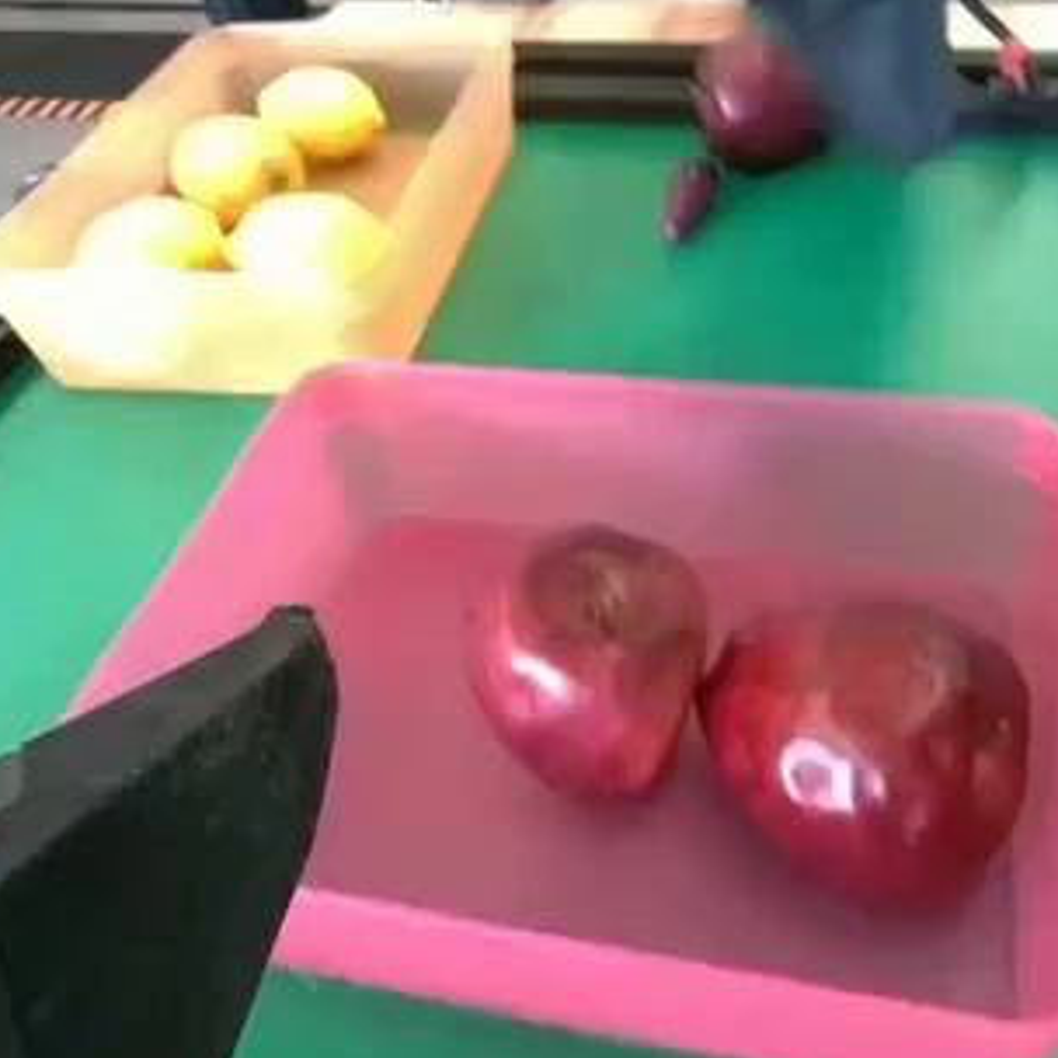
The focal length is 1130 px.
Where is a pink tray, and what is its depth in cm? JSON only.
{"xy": [572, 882], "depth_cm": 31.5}
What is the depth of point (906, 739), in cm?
25.8
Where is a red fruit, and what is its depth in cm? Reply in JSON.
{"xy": [868, 708], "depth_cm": 26.4}
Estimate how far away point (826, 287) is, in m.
0.527
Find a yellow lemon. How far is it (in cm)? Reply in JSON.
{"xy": [318, 102], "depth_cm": 61.6}
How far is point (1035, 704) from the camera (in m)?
0.293
